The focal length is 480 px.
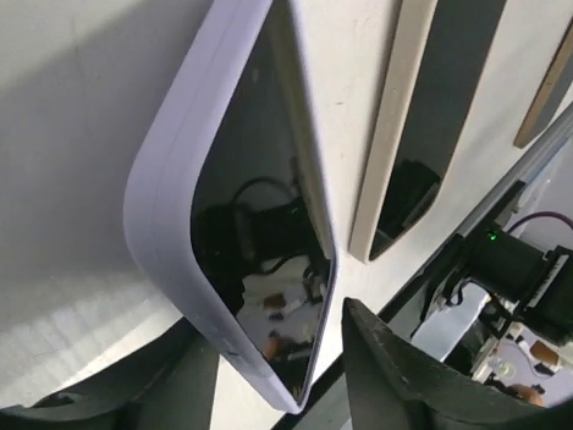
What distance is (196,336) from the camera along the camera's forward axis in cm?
11.0

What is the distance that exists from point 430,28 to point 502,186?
0.367m

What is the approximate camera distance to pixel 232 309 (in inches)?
4.23

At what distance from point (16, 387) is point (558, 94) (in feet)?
1.526

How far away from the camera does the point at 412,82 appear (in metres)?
0.182

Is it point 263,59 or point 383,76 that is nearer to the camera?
point 263,59

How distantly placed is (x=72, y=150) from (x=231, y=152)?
3.5cm

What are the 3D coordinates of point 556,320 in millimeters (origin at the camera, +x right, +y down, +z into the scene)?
(250, 98, 435)

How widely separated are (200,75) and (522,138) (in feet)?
1.341

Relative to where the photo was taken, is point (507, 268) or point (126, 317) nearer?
point (126, 317)

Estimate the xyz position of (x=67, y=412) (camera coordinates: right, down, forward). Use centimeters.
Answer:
(-2.9, 2.6, 6.1)

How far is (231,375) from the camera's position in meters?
0.219

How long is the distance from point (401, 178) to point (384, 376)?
15.4 cm

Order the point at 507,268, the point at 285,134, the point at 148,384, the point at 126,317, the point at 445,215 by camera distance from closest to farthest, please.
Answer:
the point at 148,384
the point at 285,134
the point at 126,317
the point at 445,215
the point at 507,268

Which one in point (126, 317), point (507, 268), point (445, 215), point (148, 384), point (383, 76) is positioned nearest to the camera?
point (148, 384)

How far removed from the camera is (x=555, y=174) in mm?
732

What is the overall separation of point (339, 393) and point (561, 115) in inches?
17.54

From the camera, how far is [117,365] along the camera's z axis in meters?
0.089

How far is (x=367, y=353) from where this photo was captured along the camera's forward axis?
0.104 metres

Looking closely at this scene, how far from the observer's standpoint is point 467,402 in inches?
2.66

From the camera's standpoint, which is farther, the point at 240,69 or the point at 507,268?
the point at 507,268

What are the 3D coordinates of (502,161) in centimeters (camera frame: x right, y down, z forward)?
(19.9, -4.8, 44.5)

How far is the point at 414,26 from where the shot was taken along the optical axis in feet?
0.558
